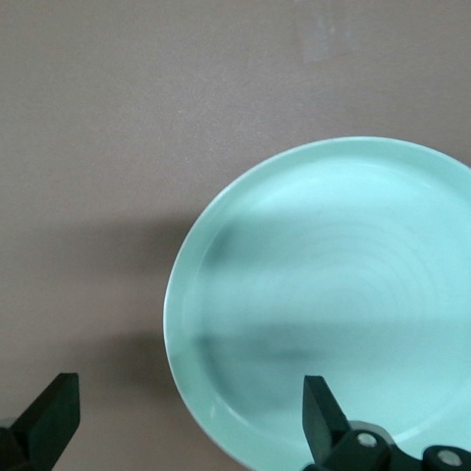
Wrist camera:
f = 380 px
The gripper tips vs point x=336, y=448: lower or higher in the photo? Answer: higher
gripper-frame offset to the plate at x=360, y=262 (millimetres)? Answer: right by 84, then up by 48, then forward by 34
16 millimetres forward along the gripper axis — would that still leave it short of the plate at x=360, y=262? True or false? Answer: true
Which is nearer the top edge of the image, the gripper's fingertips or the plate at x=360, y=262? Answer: the plate at x=360, y=262
